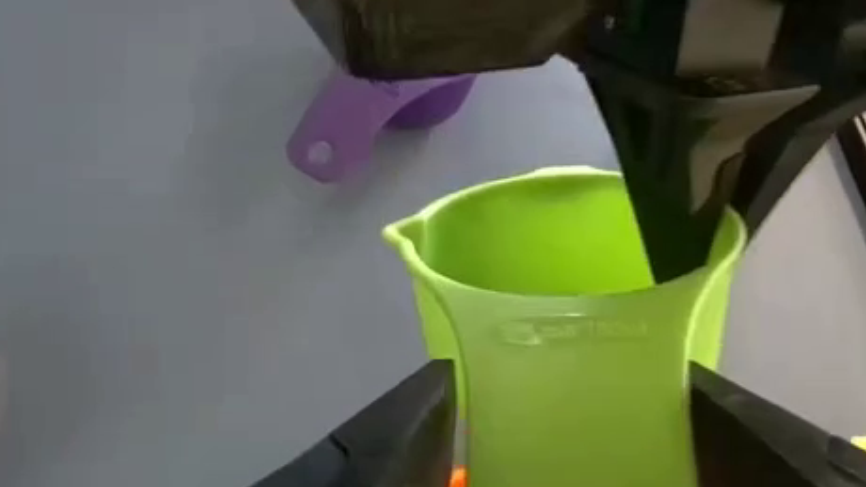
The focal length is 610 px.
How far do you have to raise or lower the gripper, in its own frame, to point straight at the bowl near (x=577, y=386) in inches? Up 0.2 in.
